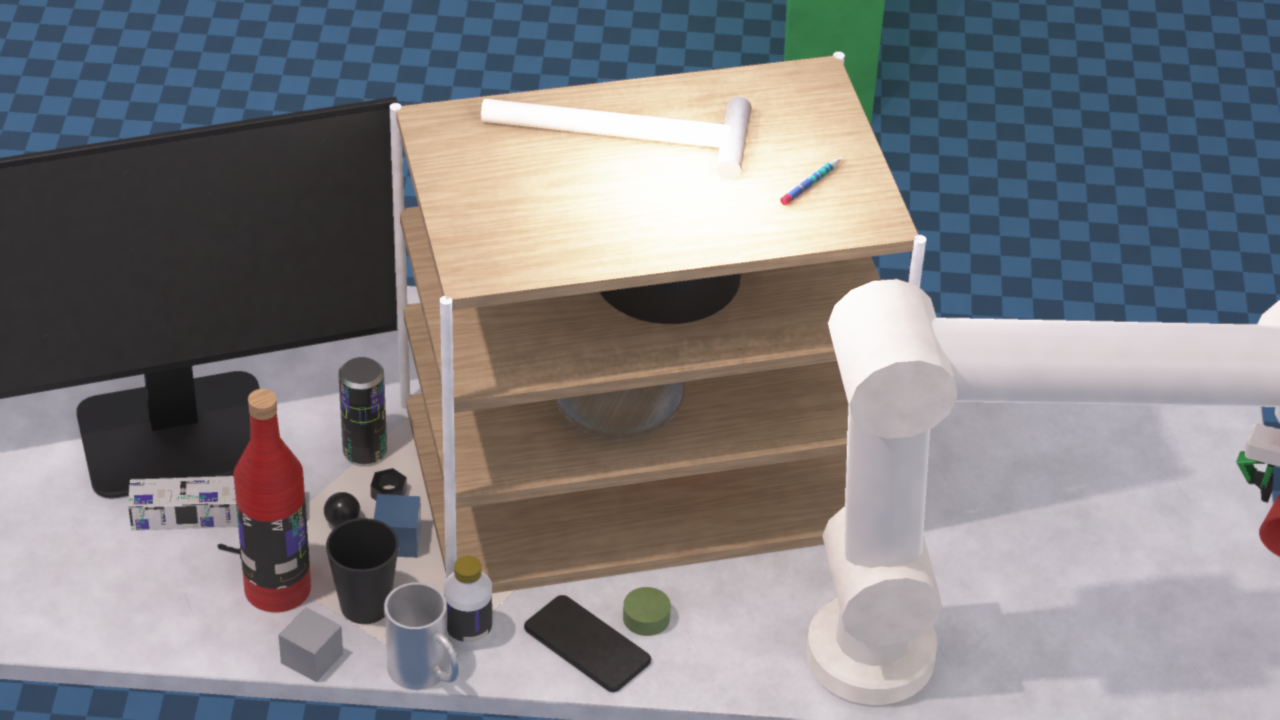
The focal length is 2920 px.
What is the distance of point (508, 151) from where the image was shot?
124.66 inches

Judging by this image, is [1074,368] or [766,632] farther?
[766,632]

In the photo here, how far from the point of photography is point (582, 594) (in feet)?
10.906

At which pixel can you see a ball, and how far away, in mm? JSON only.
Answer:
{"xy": [341, 508], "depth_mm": 3355}

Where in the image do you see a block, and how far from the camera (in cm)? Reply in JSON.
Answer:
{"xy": [401, 520], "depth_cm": 332.9}

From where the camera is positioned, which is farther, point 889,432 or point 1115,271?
point 1115,271

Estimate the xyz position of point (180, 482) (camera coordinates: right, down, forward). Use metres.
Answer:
(-0.531, 0.142, 3.376)

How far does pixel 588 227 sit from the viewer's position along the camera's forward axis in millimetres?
3081

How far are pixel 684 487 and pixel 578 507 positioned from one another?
0.129 m

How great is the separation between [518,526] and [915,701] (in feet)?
1.654

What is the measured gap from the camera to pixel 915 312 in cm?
292.5

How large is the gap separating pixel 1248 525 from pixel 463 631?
3.080 ft

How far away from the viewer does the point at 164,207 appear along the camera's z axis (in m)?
3.235

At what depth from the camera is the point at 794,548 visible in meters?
3.384

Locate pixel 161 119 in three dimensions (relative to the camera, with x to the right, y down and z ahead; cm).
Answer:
(-87.3, -43.9, 532.8)

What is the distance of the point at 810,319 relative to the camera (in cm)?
320.7

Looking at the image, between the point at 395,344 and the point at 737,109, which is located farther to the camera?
the point at 395,344

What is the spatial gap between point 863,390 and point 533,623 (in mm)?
584

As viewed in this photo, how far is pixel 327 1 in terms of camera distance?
559.9 cm
